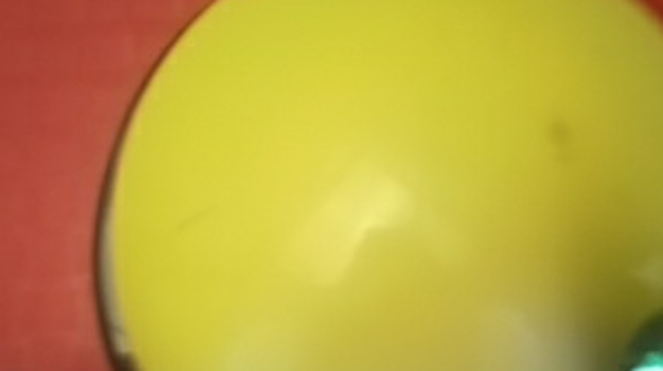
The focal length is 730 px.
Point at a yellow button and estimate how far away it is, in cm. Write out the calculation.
Pixel: (425, 164)
Edge pixels: (154, 78), (619, 367)
Size in pixels = sqrt((619 - 154)**2 + (367 - 78)**2) = 547 px
Actual size ~ 5.7 cm
Distance = focal length * actual size / size in pixels = 730 * 5.7 / 547 = 7.6 cm
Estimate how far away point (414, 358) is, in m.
0.070
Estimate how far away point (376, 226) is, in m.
0.071
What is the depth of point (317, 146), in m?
0.074
